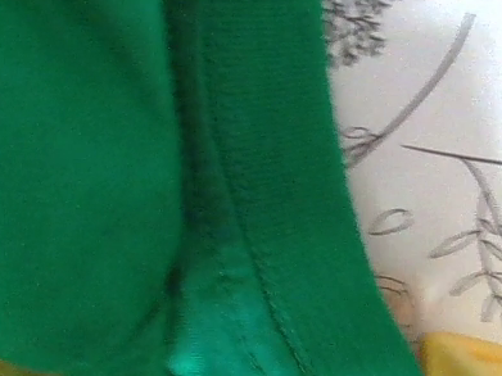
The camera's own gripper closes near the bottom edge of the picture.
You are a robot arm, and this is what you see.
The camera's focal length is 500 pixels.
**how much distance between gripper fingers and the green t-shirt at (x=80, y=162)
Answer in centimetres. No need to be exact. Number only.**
5

